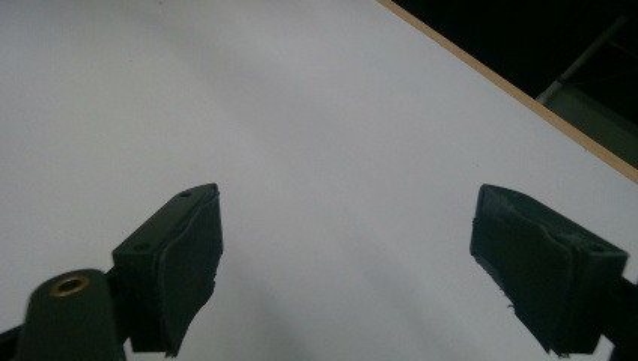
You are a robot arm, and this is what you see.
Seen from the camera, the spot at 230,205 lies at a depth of 17 cm.
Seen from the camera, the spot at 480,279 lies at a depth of 19 cm.
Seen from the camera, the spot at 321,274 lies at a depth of 16 cm.
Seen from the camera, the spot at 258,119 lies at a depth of 22 cm.
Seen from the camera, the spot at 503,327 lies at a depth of 17 cm.
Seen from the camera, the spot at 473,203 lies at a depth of 23 cm.
